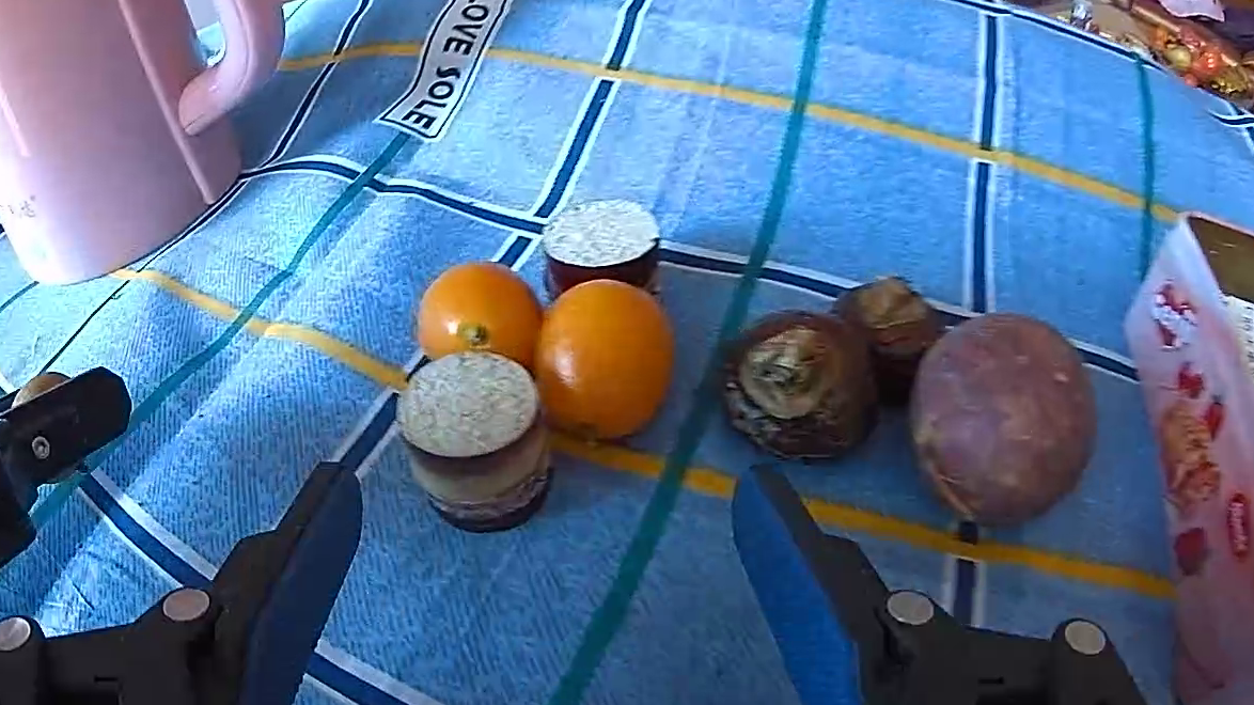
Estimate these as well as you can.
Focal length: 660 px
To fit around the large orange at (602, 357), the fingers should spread 3.3 centimetres.
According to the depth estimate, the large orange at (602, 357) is 15.2 centimetres from the camera.
